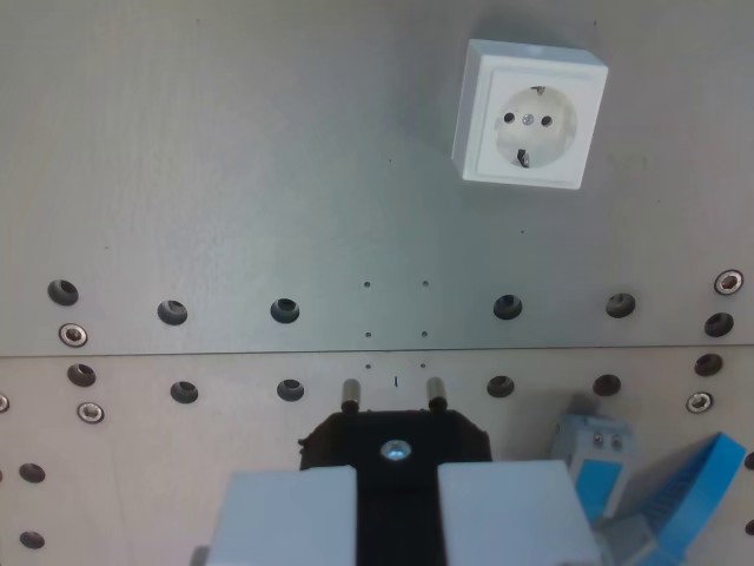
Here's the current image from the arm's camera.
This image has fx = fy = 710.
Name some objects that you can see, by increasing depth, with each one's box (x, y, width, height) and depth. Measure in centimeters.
1. white power socket: [452, 40, 156, 149], 35.8 cm
2. blue plastic part: [576, 460, 46, 64], 46.2 cm
3. blue plastic part: [640, 434, 106, 132], 49.4 cm

